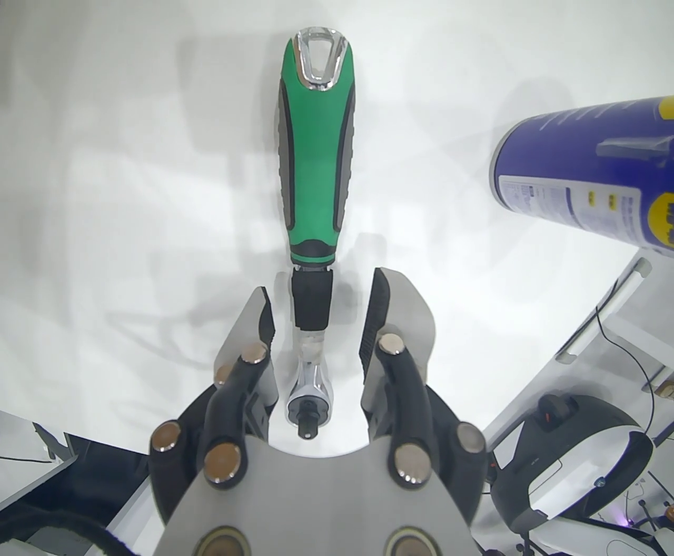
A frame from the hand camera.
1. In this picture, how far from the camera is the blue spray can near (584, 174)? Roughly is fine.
7 centimetres
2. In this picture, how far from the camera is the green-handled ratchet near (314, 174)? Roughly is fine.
9 centimetres
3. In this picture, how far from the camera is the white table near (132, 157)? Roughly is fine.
11 centimetres
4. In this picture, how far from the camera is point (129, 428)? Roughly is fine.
19 centimetres
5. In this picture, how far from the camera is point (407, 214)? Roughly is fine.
13 centimetres
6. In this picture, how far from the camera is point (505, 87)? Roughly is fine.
10 centimetres
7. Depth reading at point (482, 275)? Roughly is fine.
14 centimetres
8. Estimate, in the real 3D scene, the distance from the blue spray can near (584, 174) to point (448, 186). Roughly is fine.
5 centimetres
